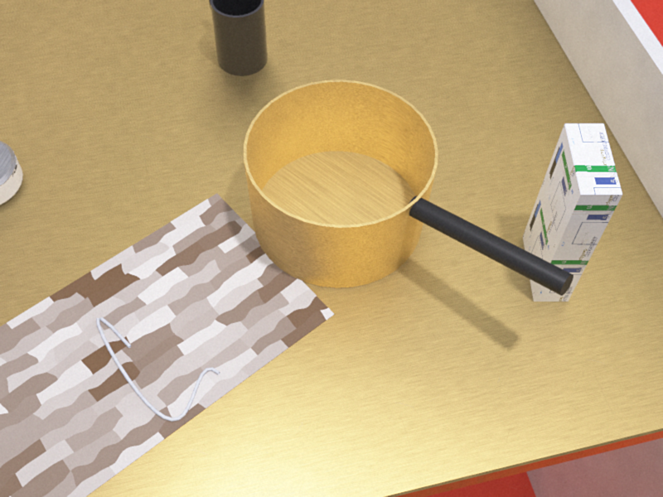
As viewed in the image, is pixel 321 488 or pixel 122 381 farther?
pixel 122 381

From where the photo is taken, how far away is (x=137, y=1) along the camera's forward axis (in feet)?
3.716

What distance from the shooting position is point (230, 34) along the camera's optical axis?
99.7cm

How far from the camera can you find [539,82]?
1.057 meters

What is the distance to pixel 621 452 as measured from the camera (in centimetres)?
115.3

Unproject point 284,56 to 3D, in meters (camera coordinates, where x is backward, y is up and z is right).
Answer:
(-1.075, 0.254, -0.062)

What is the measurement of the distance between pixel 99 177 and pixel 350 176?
294 millimetres

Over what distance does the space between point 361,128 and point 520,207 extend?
20.6 cm

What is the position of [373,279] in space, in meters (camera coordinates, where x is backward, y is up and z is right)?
(-0.874, -0.034, 0.045)

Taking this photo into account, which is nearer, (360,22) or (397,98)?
(397,98)

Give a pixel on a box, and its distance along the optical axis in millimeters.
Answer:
(573, 204), 737 millimeters

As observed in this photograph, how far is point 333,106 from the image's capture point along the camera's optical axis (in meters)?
0.917

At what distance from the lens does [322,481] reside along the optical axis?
2.476 ft

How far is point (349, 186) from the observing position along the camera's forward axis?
3.105 feet

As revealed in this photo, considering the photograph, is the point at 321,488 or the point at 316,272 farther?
the point at 316,272

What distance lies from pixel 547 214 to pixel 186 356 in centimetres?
39.3

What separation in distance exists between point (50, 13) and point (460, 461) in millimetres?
809

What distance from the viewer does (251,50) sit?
3.357 ft
